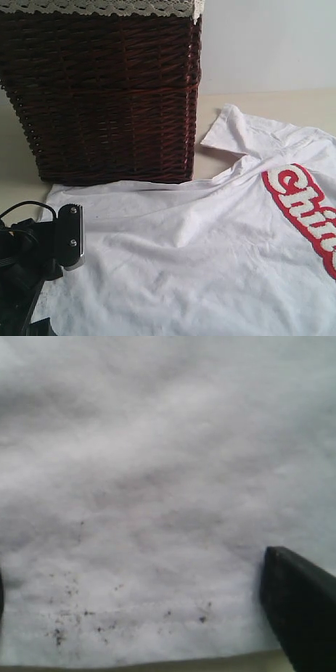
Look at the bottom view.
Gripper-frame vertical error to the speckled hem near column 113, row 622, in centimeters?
1.7cm down
